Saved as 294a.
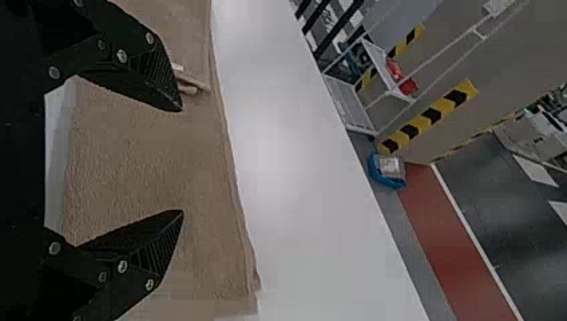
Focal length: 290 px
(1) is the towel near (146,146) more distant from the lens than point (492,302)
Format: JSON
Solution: {"answer": false}
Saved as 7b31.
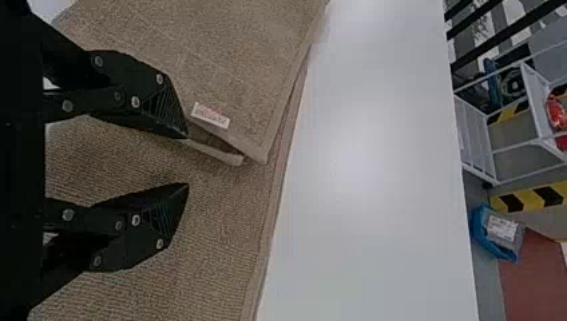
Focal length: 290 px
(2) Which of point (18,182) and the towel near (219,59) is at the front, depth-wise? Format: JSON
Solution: {"answer": "point (18,182)"}
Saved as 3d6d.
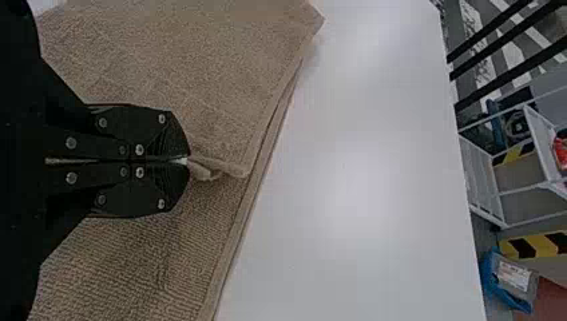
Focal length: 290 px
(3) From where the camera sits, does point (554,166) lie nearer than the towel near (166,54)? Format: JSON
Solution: {"answer": false}
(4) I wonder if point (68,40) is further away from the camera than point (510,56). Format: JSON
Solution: {"answer": false}
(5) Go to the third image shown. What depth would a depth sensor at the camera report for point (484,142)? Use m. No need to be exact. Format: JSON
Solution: {"answer_m": 2.2}
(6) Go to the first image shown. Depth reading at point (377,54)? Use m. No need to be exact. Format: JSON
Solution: {"answer_m": 2.2}
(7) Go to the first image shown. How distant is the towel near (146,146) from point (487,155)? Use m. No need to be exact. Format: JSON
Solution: {"answer_m": 5.3}
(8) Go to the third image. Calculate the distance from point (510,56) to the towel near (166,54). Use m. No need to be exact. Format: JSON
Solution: {"answer_m": 4.6}
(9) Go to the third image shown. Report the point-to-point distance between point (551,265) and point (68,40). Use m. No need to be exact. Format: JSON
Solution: {"answer_m": 2.5}
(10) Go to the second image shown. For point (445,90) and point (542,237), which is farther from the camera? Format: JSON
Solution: {"answer": "point (542,237)"}
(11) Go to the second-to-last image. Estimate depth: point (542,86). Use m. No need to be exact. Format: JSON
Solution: {"answer_m": 1.7}
